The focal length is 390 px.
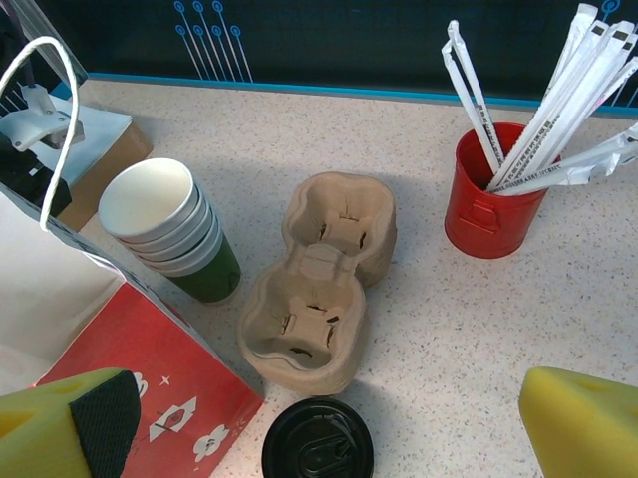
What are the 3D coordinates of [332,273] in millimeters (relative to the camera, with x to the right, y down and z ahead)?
(11, 27, 350)

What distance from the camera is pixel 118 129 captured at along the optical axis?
1.922 ft

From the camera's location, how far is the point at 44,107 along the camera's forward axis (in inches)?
17.84

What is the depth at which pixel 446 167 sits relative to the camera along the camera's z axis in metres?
0.522

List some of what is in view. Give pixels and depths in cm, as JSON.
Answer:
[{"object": "brown pulp cup carrier", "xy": [321, 280], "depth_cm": 35.2}]

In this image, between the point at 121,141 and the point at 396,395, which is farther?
the point at 121,141

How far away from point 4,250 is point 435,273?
1.355ft

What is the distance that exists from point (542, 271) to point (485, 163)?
0.133m

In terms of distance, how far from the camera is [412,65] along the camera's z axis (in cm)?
59.7

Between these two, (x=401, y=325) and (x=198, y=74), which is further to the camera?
(x=198, y=74)

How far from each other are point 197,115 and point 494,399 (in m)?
0.614

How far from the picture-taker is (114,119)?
1.981ft

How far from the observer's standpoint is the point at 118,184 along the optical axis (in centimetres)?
35.8

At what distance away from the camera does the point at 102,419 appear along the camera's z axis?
3.16 inches

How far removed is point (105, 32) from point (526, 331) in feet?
2.822

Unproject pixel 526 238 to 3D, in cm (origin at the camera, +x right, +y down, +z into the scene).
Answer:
(23.7, -0.5, 44.6)

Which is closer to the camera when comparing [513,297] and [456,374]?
[456,374]

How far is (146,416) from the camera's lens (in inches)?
9.72
